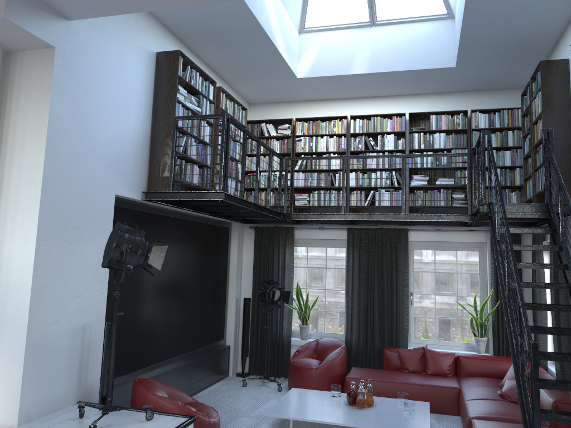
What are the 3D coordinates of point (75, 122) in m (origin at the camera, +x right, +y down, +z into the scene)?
(-1.85, -0.63, 4.34)

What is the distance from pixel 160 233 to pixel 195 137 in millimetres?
1236

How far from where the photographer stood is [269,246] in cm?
807

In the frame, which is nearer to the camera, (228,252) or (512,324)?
(512,324)

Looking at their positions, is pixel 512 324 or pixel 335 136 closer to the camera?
pixel 512 324

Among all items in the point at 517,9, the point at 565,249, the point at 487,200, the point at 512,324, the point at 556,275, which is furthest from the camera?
the point at 487,200

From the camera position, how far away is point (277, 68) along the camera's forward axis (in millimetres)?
6990

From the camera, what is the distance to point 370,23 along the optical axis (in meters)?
7.11

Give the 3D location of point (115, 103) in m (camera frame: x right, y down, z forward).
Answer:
(-1.69, -0.90, 4.91)

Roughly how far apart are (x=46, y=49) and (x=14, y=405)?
2.84 m

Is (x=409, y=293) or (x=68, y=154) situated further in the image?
(x=409, y=293)

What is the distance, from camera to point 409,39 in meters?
6.96

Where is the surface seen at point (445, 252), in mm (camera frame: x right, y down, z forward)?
(2452, 896, 7558)

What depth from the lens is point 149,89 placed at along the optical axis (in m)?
5.50

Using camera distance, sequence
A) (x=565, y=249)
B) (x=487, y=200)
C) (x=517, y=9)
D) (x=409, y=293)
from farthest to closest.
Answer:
1. (x=409, y=293)
2. (x=487, y=200)
3. (x=517, y=9)
4. (x=565, y=249)

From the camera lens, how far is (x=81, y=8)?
4.06 meters

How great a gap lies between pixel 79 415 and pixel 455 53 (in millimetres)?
6102

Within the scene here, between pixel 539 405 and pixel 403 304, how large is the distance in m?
4.20

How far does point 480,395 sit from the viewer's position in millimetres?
5640

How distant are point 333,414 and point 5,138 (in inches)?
162

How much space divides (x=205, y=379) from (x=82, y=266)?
3294 millimetres

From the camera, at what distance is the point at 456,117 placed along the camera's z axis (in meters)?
7.39

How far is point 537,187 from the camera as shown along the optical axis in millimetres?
5750
